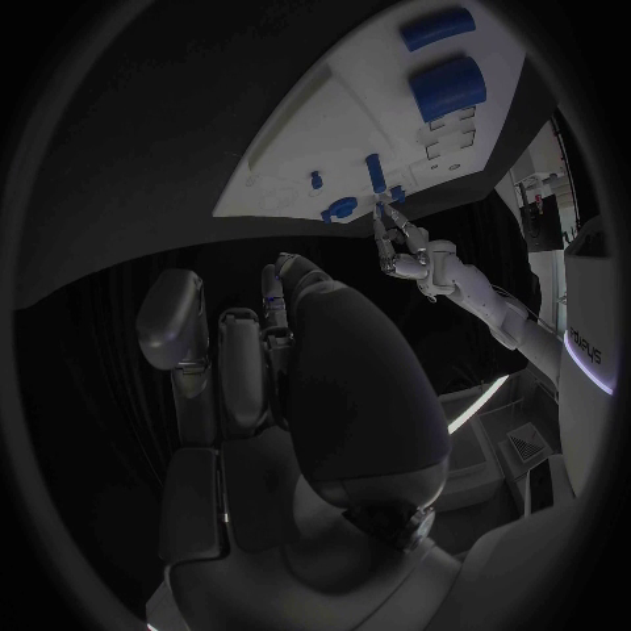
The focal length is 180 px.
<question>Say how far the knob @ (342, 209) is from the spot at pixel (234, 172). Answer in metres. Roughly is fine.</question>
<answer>Approx. 0.23 m</answer>
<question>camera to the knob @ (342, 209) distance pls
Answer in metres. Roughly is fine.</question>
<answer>Approx. 0.33 m</answer>
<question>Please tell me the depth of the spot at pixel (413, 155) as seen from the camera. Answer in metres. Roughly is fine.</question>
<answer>Approx. 0.19 m</answer>
